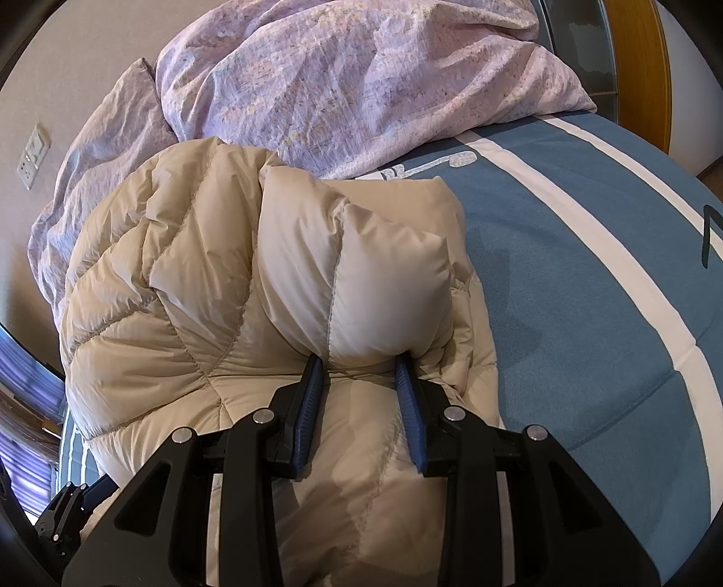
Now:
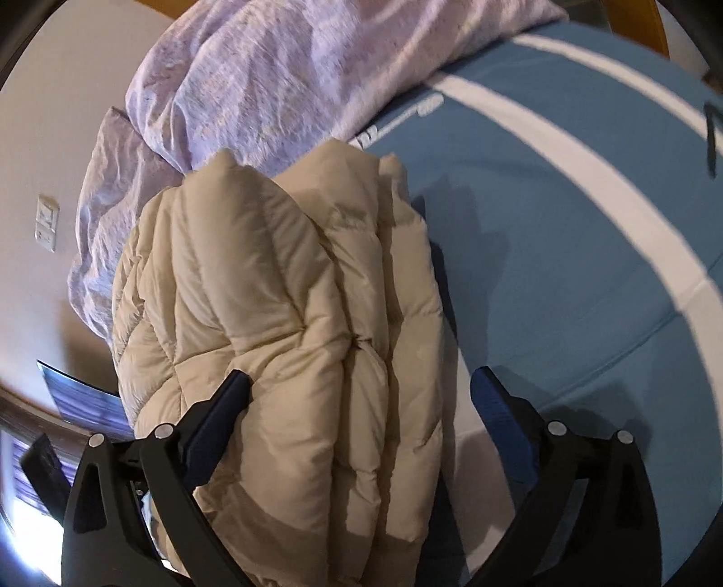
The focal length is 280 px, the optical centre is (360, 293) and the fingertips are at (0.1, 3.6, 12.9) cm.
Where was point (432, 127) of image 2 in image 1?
[464, 180]
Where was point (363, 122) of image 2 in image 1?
[391, 157]
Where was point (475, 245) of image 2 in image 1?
[511, 304]
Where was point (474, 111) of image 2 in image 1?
[508, 175]
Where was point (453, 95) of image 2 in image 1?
[486, 156]
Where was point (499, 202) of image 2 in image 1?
[532, 263]
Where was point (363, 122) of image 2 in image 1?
[391, 158]
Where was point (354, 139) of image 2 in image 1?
[377, 172]
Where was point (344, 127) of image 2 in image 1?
[371, 157]
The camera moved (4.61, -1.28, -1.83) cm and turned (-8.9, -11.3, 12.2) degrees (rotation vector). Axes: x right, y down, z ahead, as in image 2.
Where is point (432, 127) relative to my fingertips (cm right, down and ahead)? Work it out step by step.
Same point in image 1: (464, 180)
Lens distortion: significant, but it mostly cancels in the depth
With the camera's turn undone = (464, 180) rotated by (8.9, 11.3, -12.2) degrees = (508, 81)
Disparity in x = 508 - 432 = 76 px
Pixels from centre = 508 - 360 = 148 px
Depth = (focal length * move right - pixels from centre * move ahead) / disparity = (280 * 4.61 - 148 * (-1.83)) / 76 = (1290.8 - (-270.84)) / 76 = 1561.64 / 76 = 20.5 cm
Right of the camera ~ 6.2 cm
Down from the camera ~ -14.4 cm
Offset = (right, down, depth) - fingertips = (6.2, -14.4, 20.5) - (0.1, 3.6, 12.9) = (6.1, -18.0, 7.6) cm
Between the fingers? no
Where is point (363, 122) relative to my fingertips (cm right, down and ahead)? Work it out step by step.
Same point in image 1: (391, 157)
Lens distortion: significant, but it mostly cancels in the depth
With the camera's turn undone = (391, 157) rotated by (8.9, 11.3, -12.2) degrees = (415, 82)
Disparity in x = 415 - 363 = 52 px
Pixels from centre = 415 - 360 = 55 px
Depth = (focal length * move right - pixels from centre * move ahead) / disparity = (280 * 4.61 - 55 * (-1.83)) / 52 = (1290.8 - (-100.65)) / 52 = 1391.45 / 52 = 26.8 cm
Right of the camera ~ 0.2 cm
Down from the camera ~ -19.0 cm
Offset = (right, down, depth) - fingertips = (0.2, -19.0, 26.8) - (0.1, 3.6, 12.9) = (0.1, -22.6, 13.9) cm
Between the fingers? no
